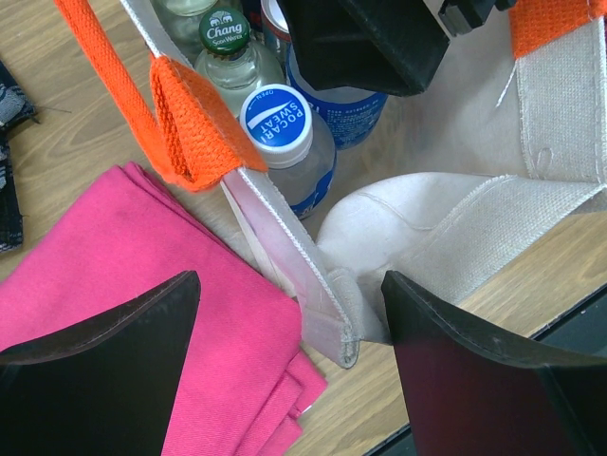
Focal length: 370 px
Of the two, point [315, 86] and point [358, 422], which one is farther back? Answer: point [358, 422]
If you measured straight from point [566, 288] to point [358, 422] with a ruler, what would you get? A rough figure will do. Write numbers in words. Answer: nine inches
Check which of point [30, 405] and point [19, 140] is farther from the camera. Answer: point [19, 140]
